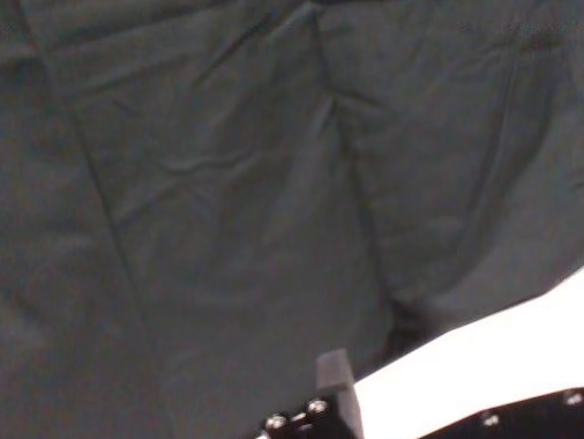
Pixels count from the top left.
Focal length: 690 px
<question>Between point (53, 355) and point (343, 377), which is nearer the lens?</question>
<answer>point (343, 377)</answer>
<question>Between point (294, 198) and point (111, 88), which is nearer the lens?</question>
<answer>point (111, 88)</answer>
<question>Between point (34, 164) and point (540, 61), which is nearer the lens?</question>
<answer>point (34, 164)</answer>
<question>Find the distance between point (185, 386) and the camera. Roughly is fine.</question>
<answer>425mm</answer>
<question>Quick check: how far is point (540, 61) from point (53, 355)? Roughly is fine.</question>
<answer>376mm</answer>
